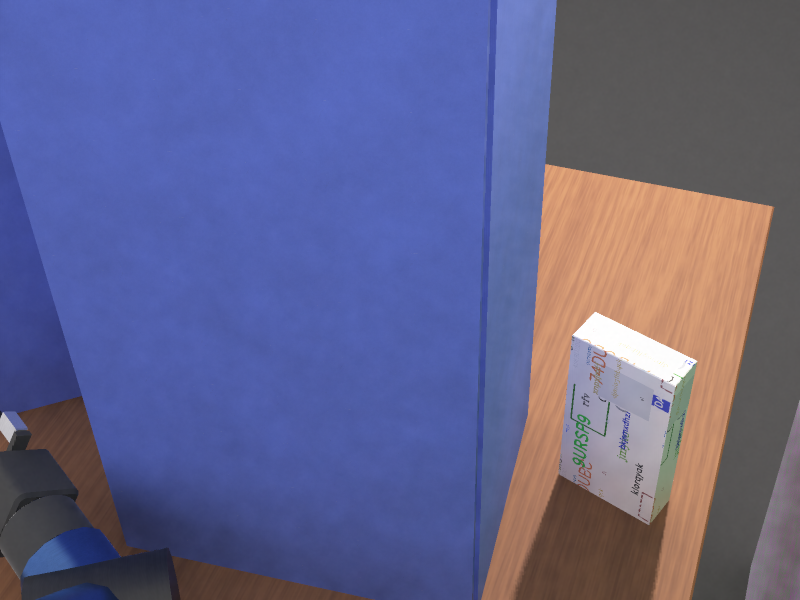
<question>Say the depth of pixel (234, 43). (Unit: inches) Roughly is fine. Don't use digits.</question>
<answer>Twenty-six inches</answer>
<question>How far does the camera sit from the box seen at (624, 416) in inches? Roughly is fine. Don't use digits.</question>
<answer>Thirty-nine inches</answer>
<question>Give the depth of pixel (517, 401) relative to the camera. (Unit: inches) Roughly is fine. Don't use digits.</question>
<answer>Forty-one inches</answer>
